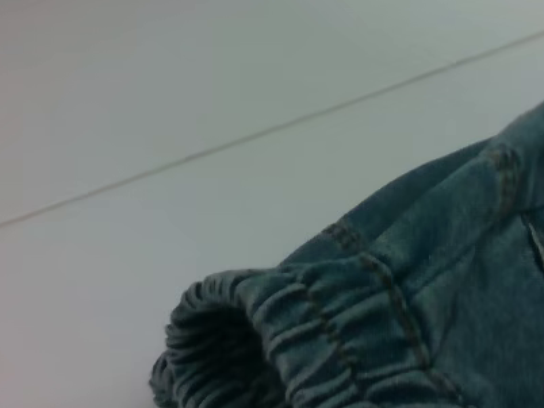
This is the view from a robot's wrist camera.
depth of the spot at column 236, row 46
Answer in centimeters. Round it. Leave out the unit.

53

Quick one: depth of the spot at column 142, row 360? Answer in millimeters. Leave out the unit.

287

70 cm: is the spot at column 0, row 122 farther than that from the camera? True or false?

False.

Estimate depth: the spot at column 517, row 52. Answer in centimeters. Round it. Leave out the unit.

49

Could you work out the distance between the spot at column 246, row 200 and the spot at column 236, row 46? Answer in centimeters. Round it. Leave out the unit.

19

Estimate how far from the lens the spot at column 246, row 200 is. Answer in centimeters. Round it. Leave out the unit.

37

